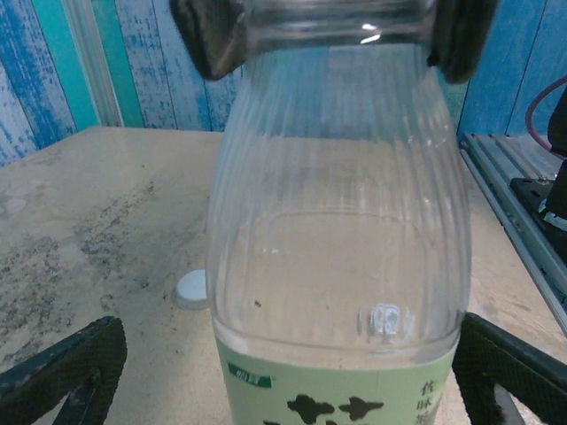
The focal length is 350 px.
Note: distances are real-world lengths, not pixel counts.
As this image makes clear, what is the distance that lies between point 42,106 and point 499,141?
32.04 inches

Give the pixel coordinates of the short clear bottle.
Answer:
(341,266)

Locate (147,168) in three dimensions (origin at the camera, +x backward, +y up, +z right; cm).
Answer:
(-52.3, 6.7, -20.9)

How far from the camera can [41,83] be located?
61.1cm

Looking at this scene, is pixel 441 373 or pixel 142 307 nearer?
pixel 441 373

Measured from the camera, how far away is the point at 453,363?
0.09 m

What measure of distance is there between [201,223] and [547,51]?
596 millimetres

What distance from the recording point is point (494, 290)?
0.29 m

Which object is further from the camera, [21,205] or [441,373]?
[21,205]

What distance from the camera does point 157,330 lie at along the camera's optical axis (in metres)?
0.26

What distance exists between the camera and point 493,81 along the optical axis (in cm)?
57.9

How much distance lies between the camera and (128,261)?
33.2 cm

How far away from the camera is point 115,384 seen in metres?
0.09

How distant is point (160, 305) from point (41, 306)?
0.10 m

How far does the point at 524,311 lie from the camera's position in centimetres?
26.9

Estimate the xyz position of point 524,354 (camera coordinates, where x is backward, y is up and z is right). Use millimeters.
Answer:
(-69, -28, 48)

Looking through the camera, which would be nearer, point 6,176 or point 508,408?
point 508,408

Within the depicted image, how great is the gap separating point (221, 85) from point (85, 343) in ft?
2.20
